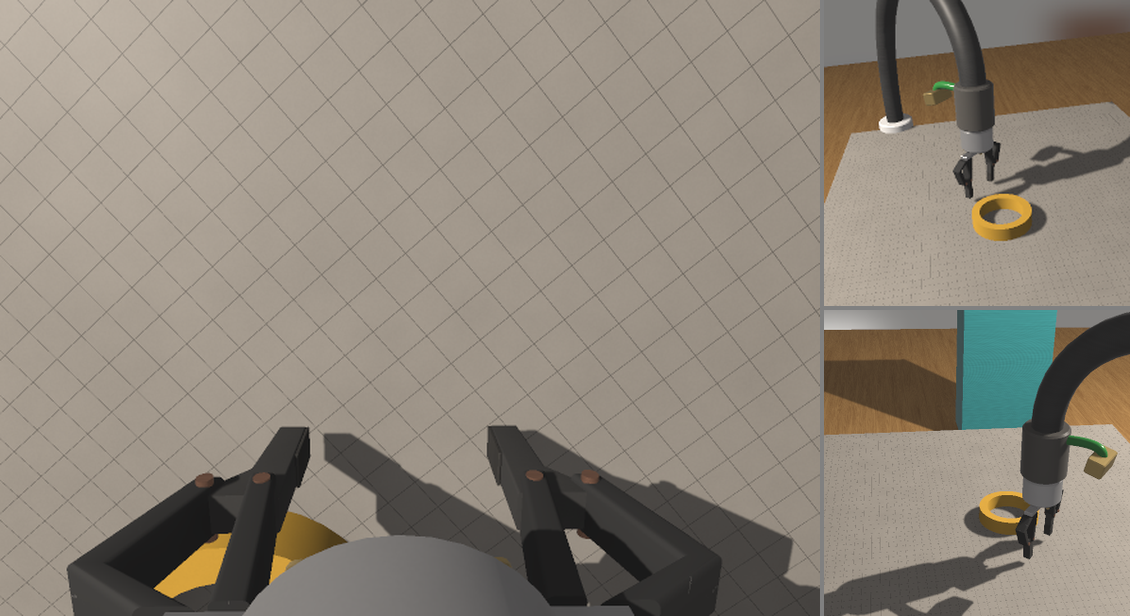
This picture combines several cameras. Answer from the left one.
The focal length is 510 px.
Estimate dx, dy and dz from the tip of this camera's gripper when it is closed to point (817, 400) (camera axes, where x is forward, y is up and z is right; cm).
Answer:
(0.6, 1.3, 14.9)

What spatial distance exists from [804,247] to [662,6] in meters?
0.091

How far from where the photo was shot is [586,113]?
163mm

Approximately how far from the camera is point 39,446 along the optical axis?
0.191 metres

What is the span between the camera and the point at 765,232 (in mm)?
169

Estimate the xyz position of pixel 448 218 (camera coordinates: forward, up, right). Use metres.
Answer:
(0.171, 0.030, 0.013)

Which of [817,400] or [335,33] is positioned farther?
[817,400]

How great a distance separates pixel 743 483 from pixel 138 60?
25.6 cm

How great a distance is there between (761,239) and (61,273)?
0.239 metres

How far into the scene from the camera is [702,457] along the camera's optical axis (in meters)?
0.186

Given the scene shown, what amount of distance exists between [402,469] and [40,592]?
0.156 meters

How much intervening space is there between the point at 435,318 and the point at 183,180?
97mm

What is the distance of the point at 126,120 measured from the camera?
16.6cm

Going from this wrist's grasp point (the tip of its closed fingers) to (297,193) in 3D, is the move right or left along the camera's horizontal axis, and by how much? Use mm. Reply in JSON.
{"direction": "left", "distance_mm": 34}

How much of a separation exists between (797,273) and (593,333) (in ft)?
0.230

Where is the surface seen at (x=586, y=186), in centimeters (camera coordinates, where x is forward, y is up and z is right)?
(16.8, 4.0, 5.8)

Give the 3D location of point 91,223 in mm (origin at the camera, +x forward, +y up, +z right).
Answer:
(173, 29, -108)

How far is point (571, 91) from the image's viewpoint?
16.2cm

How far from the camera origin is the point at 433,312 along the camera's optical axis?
0.177 meters

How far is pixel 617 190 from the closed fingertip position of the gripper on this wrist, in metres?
0.111

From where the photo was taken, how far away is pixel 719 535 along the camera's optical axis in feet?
0.631

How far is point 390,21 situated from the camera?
159mm
